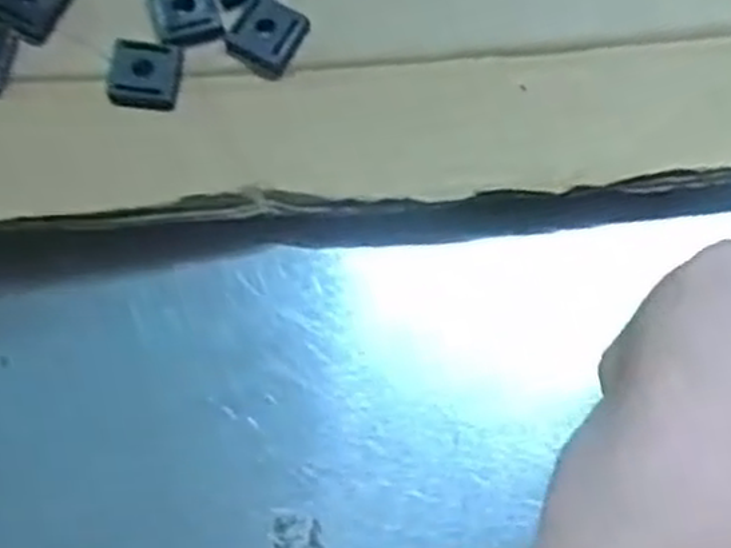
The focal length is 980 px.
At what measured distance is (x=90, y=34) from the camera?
0.715 feet

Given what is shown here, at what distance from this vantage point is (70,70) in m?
0.217

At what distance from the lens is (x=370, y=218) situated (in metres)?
0.197

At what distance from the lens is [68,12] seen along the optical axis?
0.720 ft

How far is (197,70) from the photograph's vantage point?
0.712ft

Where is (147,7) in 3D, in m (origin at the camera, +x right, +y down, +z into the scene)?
(-0.044, -0.055, 0.217)

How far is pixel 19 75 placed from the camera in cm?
21.5

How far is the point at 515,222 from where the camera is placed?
0.195 m

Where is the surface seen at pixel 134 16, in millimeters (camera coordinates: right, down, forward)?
(-47, -53, 217)

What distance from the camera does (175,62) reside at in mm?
214

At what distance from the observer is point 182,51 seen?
216 mm

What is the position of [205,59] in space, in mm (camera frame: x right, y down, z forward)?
(-33, -45, 217)
